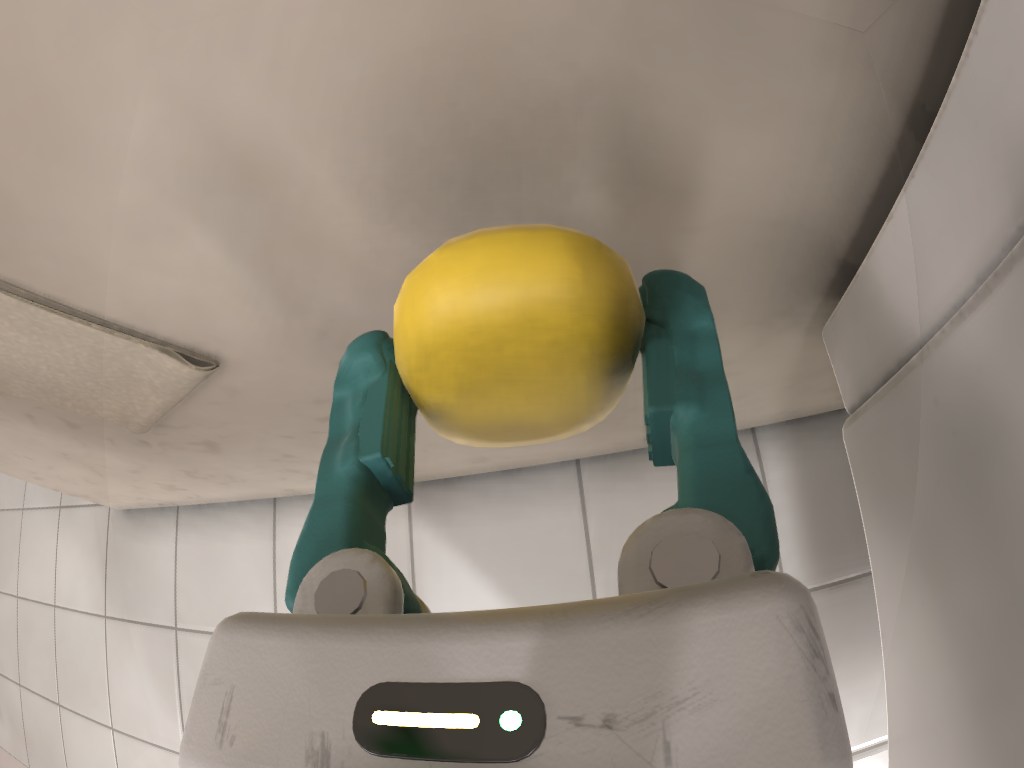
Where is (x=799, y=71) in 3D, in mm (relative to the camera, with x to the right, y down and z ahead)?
(72, -78, 100)

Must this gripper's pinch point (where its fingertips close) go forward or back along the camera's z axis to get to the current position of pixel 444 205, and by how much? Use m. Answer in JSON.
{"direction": "forward", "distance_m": 0.019}

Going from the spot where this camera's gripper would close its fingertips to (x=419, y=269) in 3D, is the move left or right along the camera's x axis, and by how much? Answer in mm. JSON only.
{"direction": "left", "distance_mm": 18}

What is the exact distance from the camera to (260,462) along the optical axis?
35.5cm

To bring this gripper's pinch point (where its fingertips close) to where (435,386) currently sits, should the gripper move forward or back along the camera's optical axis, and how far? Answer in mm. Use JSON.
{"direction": "back", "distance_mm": 25}

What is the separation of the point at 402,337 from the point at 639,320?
1.72 inches

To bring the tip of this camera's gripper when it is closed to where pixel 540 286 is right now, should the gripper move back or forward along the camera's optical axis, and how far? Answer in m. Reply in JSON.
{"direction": "back", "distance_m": 0.042}

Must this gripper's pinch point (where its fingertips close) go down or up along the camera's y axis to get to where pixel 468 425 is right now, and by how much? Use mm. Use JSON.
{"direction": "down", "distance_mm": 20}

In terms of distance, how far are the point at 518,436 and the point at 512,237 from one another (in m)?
0.06

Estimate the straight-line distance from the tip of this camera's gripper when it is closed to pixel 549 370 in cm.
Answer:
3.1

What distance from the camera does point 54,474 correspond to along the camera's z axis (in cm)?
36.2

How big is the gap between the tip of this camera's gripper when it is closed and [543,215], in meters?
0.05

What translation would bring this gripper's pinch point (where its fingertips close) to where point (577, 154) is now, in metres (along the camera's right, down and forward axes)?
(0.015, -0.050, 0.005)

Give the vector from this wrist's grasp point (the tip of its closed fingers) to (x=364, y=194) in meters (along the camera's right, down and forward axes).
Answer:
(-0.043, -0.042, 0.010)

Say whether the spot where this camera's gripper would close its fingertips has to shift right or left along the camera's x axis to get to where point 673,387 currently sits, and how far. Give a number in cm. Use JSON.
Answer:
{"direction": "right", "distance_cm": 2.6}

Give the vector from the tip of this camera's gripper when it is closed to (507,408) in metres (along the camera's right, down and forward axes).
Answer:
(-0.003, 0.015, -0.015)

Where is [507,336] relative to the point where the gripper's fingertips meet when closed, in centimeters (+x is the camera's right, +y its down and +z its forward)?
(-0.3, 0.3, -3.9)

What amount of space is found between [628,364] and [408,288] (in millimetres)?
44

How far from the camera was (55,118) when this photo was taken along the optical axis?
0.08m

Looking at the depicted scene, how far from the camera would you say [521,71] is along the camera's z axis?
10.2 cm
